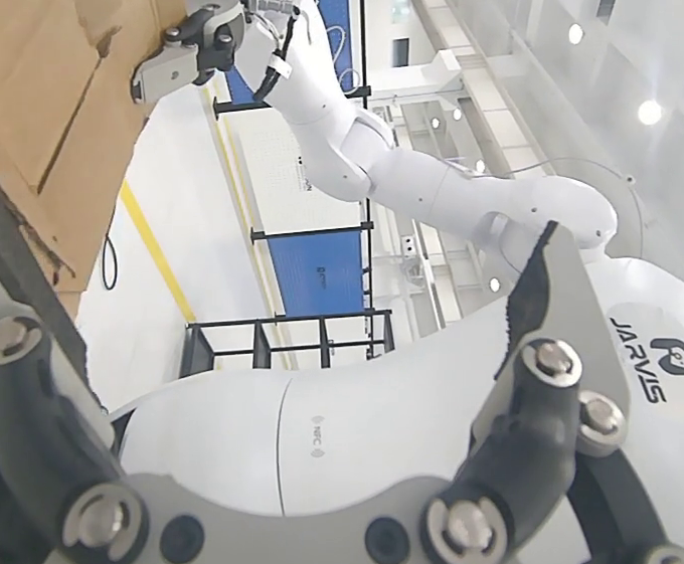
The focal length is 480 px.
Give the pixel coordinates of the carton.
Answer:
(8, 65)

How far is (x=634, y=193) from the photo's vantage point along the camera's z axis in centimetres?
479.5

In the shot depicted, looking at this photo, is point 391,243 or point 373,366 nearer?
point 373,366

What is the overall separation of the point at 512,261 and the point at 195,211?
2.530 meters

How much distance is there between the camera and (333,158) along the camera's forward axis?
1.822 feet

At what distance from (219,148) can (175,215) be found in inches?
49.27

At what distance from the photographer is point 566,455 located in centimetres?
7.3

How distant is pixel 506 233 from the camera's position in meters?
0.600

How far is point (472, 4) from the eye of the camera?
624.1cm

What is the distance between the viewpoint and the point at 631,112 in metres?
4.724

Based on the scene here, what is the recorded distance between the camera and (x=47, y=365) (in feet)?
0.241

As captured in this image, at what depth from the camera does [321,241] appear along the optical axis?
3992mm

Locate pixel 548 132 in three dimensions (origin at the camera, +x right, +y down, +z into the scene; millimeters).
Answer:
(2431, -1748, 5669)

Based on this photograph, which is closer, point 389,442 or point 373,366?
point 389,442

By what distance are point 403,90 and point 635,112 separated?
274.7 cm

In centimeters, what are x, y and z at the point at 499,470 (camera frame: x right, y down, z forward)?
(2.0, 2.4, 6.9)

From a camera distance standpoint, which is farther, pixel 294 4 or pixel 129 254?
pixel 129 254

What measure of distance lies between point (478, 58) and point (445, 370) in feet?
22.049
